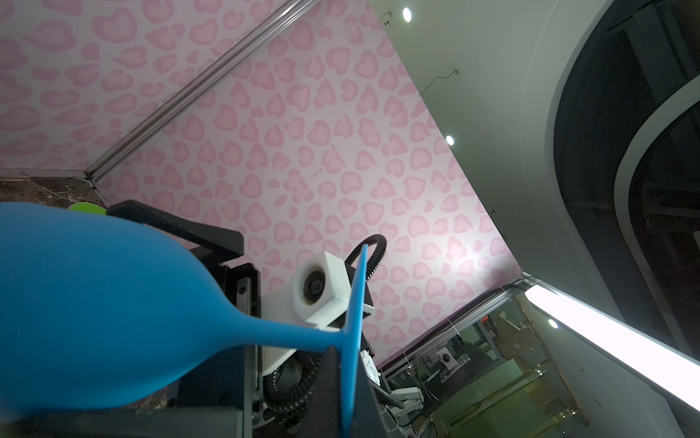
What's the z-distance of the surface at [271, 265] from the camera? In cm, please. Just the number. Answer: 80.5
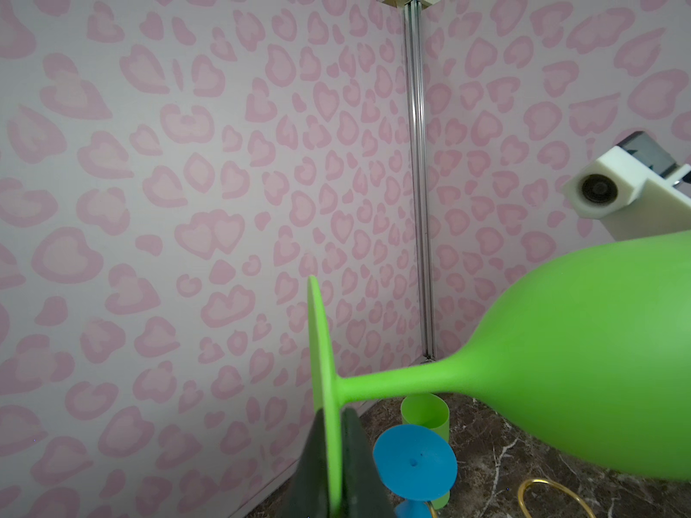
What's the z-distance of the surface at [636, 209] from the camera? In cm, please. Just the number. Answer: 18.8
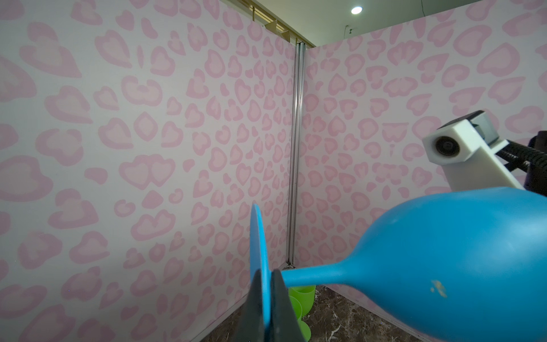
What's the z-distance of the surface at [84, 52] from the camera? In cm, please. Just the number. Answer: 35.9
